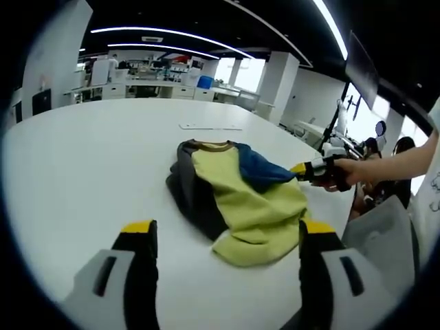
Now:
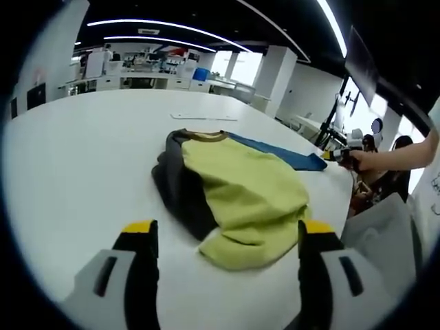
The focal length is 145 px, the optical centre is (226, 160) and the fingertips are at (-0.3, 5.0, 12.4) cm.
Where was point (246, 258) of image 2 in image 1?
[254, 256]
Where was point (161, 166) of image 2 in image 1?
[175, 175]
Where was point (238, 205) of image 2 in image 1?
[245, 209]
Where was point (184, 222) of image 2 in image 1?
[198, 225]
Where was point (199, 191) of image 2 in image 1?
[210, 198]
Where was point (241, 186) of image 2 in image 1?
[247, 193]
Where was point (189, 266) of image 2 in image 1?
[202, 264]
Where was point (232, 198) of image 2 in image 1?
[239, 203]
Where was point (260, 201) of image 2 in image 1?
[265, 205]
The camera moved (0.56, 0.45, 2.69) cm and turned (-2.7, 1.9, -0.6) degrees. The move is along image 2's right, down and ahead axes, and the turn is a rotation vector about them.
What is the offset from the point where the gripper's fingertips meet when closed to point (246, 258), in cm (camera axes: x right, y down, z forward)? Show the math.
In image 1: (254, 256)
Lens distortion: noticeable, but triangulation still works here
With the camera's turn undone = (254, 256) rotated by (2.7, -1.9, 0.6) degrees = (247, 246)
Disparity in y = 246 - 258 = -12 px
Pixels from centre = 246 - 160 = 86 px
Depth = (focal length × move down - pixels from centre × move ahead) / disparity = (145 × 0.45 - 86 × 2.69) / (-12) = (65.25 - 231.34) / (-12) = -166.09 / (-12) = 13.8 cm
Right of the camera ≈ 2.3 cm
Down from the camera ≈ 11.3 cm
Offset = (right, down, depth) - fingertips = (2.3, 11.3, 13.8) - (-0.3, 5.0, 12.4) = (2.6, 6.3, 1.4) cm
Between the fingers? no
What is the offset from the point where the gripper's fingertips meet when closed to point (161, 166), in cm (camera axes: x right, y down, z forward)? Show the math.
In image 1: (175, 175)
Lens distortion: small
With the camera's turn undone = (175, 175) rotated by (2.7, -1.9, 0.6) degrees = (170, 168)
Disparity in x = 170 - 161 = 9 px, too small to triangulate
Estimated depth ≈ 23.1 cm
Right of the camera ≈ -11.0 cm
Down from the camera ≈ 0.9 cm
Offset = (right, down, depth) - fingertips = (-11.0, 0.9, 23.1) - (-0.3, 5.0, 12.4) = (-10.7, -4.1, 10.7) cm
Between the fingers? no
